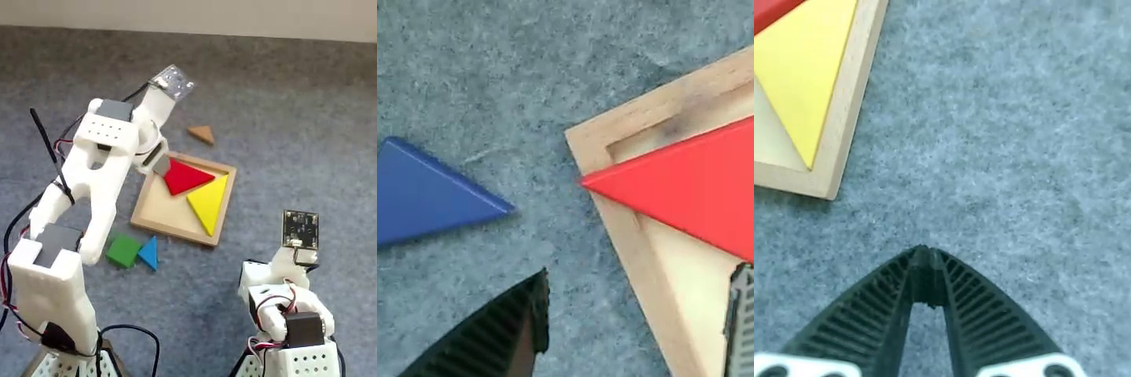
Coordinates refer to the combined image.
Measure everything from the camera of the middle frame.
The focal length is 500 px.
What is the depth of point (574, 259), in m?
0.169
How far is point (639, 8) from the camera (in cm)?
15.3
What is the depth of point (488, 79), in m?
0.164
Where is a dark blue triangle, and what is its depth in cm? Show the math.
Location: (410, 197)
Endpoints: (401, 138), (424, 234)
Span in pixels = sqrt((424 - 401)**2 + (234 - 138)**2) = 99 px
True span ~ 3.2 cm
Depth = focal length * true span / span in pixels = 500 * 3.2 / 99 = 16.2 cm
